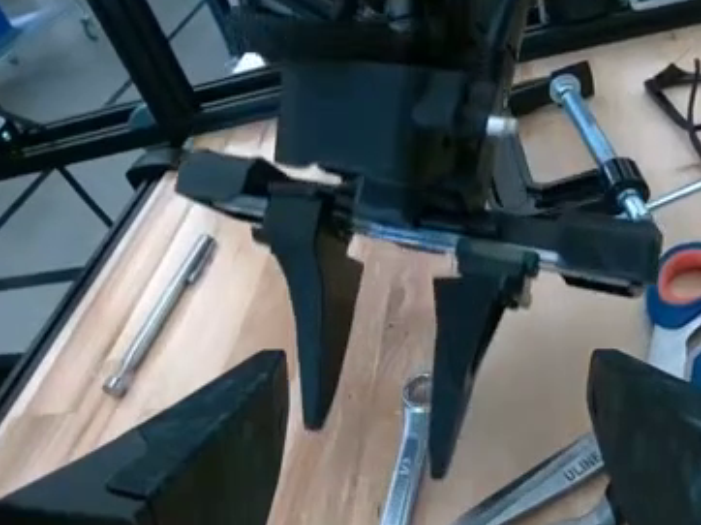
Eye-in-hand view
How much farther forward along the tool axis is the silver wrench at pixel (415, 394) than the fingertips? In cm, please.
Approx. 15.1 cm.
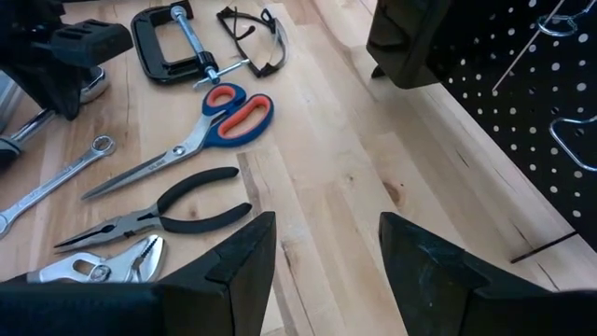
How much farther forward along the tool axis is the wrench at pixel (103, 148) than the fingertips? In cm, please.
Approx. 18.4 cm.
